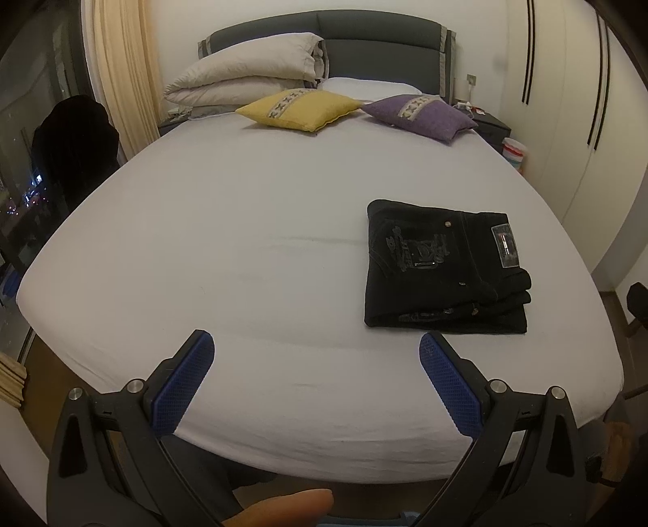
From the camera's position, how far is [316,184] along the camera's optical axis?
1.838 feet

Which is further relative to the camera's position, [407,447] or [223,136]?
[223,136]

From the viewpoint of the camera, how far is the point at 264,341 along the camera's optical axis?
0.977ft

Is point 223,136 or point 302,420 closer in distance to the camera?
point 302,420

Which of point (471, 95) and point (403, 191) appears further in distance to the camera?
point (471, 95)

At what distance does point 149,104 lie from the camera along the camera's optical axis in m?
1.477

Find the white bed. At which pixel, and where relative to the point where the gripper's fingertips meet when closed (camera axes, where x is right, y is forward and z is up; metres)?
(251, 227), offset (-0.119, 0.328, 0.111)

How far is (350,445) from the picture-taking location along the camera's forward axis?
20.8 cm

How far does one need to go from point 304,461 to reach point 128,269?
0.456 metres

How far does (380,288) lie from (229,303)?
206 mm

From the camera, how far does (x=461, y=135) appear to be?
895mm

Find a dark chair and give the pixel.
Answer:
[73, 138]

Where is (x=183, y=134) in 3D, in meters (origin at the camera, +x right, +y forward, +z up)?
(-0.696, 1.067, 0.704)

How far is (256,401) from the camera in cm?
24.3

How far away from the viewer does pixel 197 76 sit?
1.070m

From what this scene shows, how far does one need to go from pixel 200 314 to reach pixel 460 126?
1.135 m

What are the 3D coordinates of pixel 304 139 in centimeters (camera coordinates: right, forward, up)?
(-3.8, 79.3, 44.5)

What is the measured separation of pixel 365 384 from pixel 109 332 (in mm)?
398

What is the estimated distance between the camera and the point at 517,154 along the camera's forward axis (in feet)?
4.215
